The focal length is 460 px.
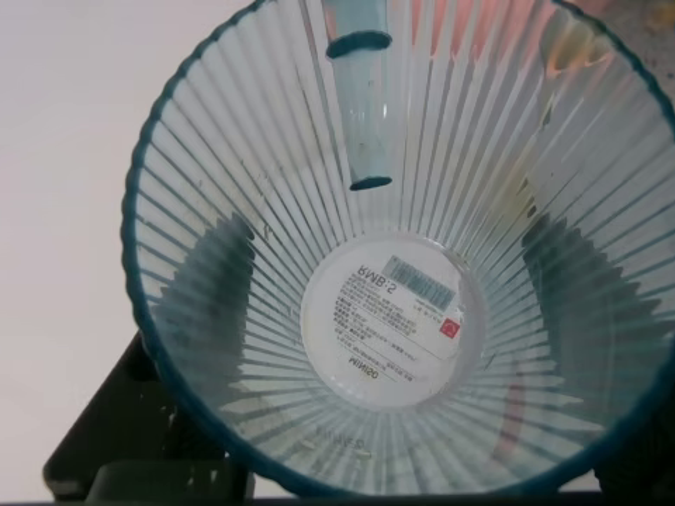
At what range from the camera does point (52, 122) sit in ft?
0.98

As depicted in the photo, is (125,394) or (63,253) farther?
(63,253)

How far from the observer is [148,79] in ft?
0.98

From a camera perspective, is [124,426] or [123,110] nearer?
[124,426]

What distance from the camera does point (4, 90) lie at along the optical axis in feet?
0.98

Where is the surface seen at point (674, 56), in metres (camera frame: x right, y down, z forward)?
(0.189, -0.110, 0.247)

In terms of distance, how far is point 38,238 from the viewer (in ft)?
0.99

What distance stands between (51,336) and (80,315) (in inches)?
0.98

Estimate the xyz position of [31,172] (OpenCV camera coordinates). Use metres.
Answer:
(-0.201, -0.053, 0.302)

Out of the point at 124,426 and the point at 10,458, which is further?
the point at 10,458

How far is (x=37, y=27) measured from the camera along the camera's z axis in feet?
0.98

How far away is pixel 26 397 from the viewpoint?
0.999 ft

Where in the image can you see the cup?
(400, 267)

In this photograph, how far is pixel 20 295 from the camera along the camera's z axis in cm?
30.4

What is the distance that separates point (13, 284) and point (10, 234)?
0.03m

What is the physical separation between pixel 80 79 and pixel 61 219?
0.09 metres

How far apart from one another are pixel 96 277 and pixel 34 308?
0.05 m

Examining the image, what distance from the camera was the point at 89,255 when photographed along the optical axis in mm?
301
